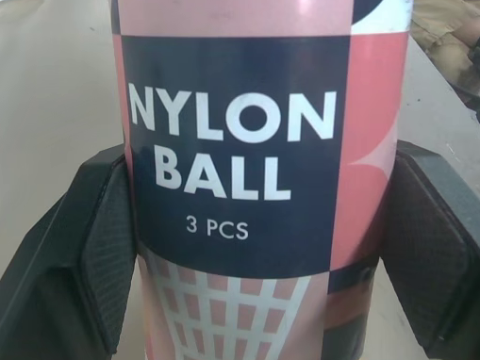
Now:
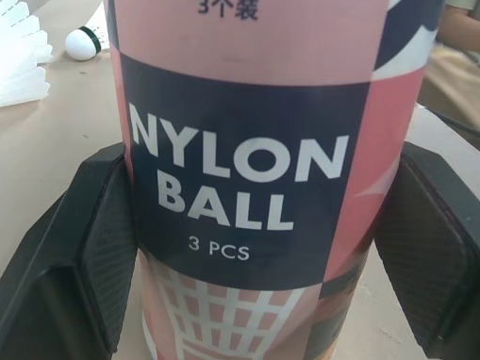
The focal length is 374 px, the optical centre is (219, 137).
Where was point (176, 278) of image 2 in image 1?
on the gripper
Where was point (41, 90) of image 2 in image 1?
out of view
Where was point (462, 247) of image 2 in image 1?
on the gripper
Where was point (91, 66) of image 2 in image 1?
out of view
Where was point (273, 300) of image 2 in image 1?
moved
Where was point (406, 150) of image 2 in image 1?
on the gripper
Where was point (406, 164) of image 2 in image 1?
on the gripper
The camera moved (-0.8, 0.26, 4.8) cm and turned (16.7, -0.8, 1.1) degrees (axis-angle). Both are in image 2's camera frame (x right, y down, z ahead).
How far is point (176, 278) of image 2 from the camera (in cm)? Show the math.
Same point in image 1: it moves with the camera, so can't triangulate
Estimated depth: about 7.4 cm
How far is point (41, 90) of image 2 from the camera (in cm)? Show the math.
Same point in image 1: out of view, so can't triangulate
Estimated depth: about 24.9 cm
